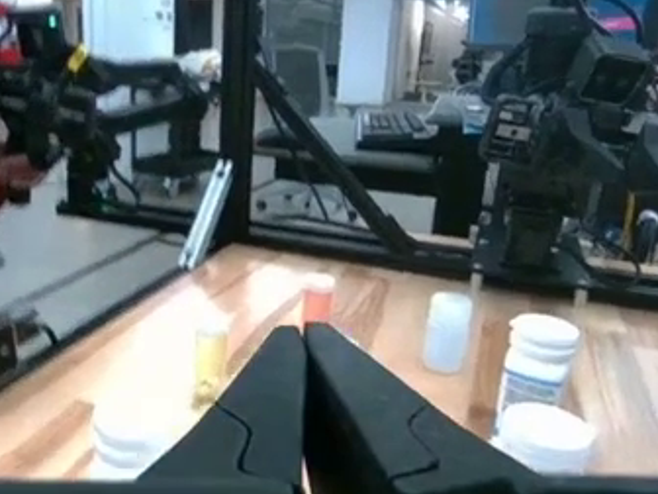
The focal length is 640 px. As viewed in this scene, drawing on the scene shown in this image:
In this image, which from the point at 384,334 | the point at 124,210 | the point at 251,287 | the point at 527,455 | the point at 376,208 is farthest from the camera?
the point at 124,210

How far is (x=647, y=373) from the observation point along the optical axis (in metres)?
0.58

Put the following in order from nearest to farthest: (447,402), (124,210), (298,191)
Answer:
(447,402) → (124,210) → (298,191)

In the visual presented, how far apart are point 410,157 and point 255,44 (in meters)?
0.51

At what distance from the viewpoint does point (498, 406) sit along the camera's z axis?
50.0 centimetres

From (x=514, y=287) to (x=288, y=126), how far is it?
1.095 feet

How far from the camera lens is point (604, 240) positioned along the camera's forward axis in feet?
2.69

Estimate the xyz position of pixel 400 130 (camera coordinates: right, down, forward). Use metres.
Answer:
(0.138, -0.234, 1.312)

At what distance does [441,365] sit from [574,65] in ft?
0.97

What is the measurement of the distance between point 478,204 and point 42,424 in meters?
0.94

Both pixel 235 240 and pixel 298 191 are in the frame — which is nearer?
pixel 235 240

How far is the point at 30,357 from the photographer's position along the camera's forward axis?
486 millimetres

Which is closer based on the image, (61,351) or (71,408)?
(71,408)

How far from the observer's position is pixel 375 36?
385.4 centimetres

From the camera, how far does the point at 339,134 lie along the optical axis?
4.800ft

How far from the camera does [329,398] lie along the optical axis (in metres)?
0.08

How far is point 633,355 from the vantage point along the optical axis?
617 millimetres

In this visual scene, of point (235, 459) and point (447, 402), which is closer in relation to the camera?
point (235, 459)

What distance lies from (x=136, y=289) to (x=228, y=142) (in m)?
0.25

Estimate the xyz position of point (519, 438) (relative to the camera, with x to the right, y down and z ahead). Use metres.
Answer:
(0.089, 0.091, 0.318)

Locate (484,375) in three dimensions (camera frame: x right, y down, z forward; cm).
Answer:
(12.6, 10.7, 55.2)

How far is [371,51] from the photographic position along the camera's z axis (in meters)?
3.89

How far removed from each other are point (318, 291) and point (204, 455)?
0.49m
